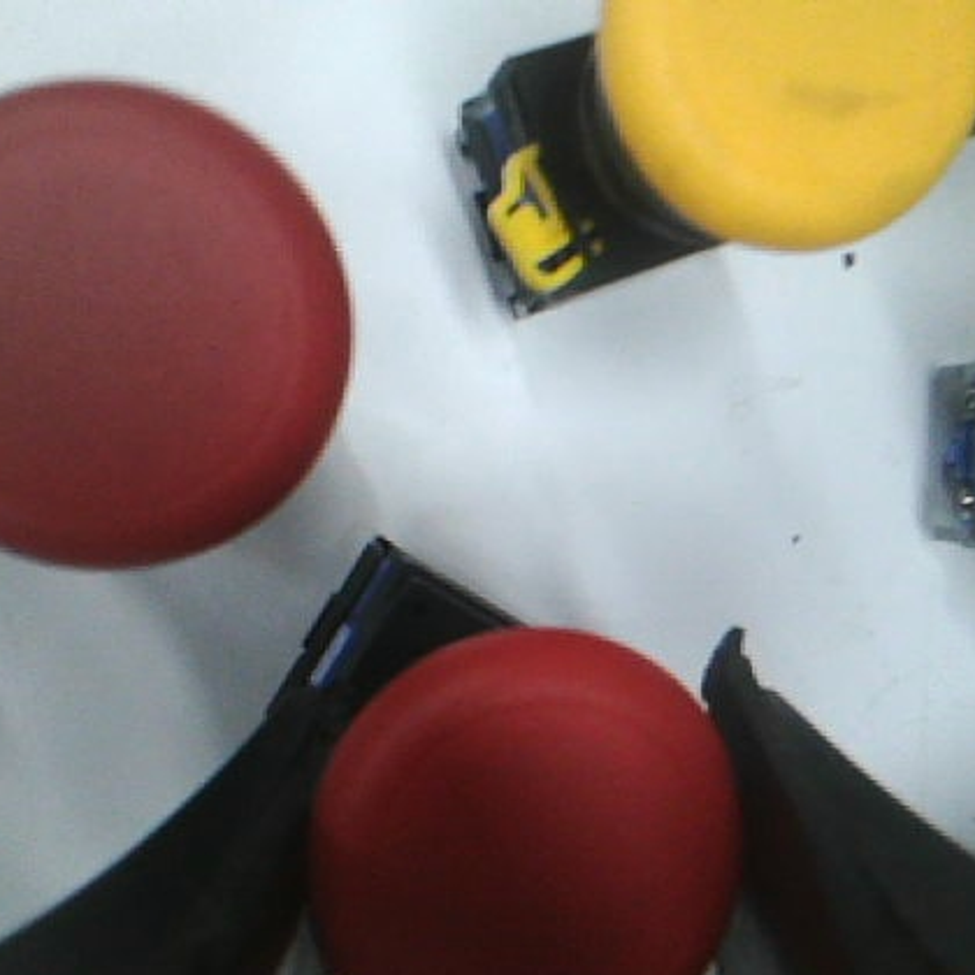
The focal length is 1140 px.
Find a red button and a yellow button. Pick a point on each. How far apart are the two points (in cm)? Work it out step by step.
Red button: at (98, 323), depth ~ 8.9 cm
Yellow button: at (790, 121), depth ~ 10.4 cm
Difference across the image ~ 6.1 cm
Depth difference = 10.4 - 8.9 = 1.5 cm
Distance = sqrt(difference across the image**2 + depth difference**2) = sqrt(6.1**2 + 1.5**2) = 6.3 cm
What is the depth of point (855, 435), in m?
0.19
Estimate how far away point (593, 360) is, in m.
0.18
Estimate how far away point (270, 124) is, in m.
0.16
